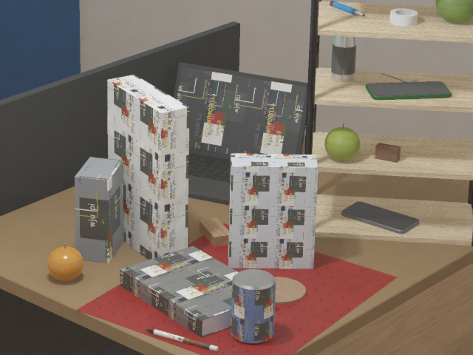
The camera sees the surface at (256, 145) at a depth of 11.6 ft.
The direct distance between the box at (99, 208) and the can at (253, 306) works out to 1.4 ft.
Of the can at (253, 306) and the laptop at (236, 122), the more remote from the camera is the laptop.
The camera depth at the marker at (345, 8) is 10.4 ft.
